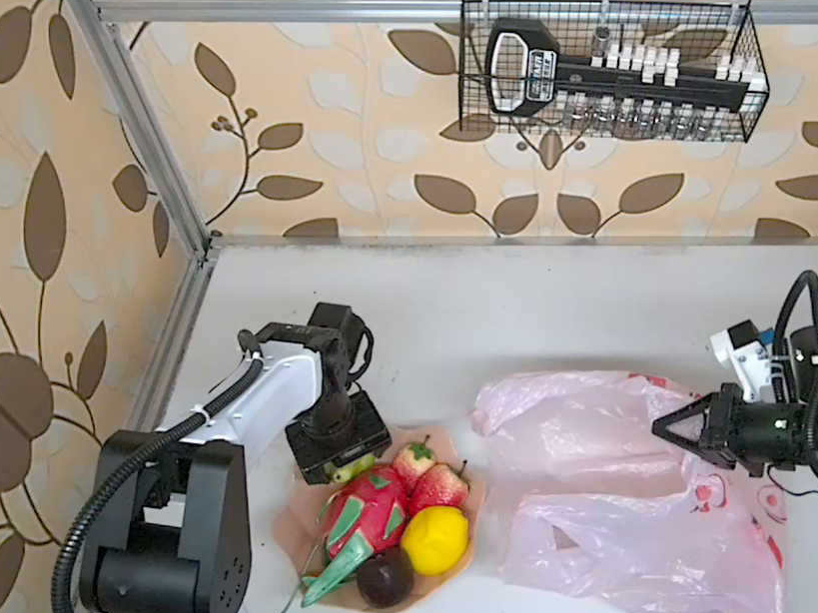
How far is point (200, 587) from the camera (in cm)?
47.5
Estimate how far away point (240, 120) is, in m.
1.087
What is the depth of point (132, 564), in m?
0.483
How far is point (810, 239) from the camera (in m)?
1.265
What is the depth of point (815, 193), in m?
1.191
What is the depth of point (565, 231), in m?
1.256
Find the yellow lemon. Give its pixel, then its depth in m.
(434, 540), 0.826 m
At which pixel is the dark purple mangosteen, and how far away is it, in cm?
(385, 578), 78.4 cm
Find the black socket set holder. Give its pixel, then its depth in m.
(527, 73), 0.856 m
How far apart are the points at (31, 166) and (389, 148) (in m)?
0.466
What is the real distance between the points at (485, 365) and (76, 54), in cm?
67.2
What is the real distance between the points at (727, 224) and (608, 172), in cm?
23.7
